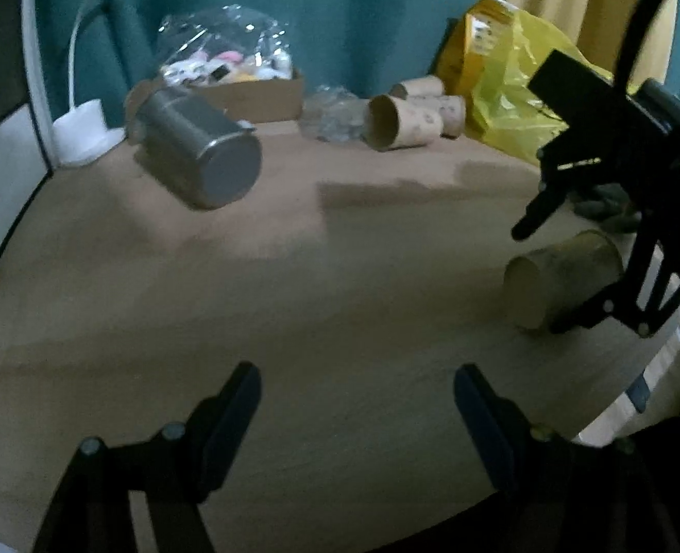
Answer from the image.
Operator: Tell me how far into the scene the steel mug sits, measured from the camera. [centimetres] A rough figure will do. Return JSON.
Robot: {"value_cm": 21}
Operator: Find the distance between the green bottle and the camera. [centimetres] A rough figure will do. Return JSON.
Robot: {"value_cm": null}
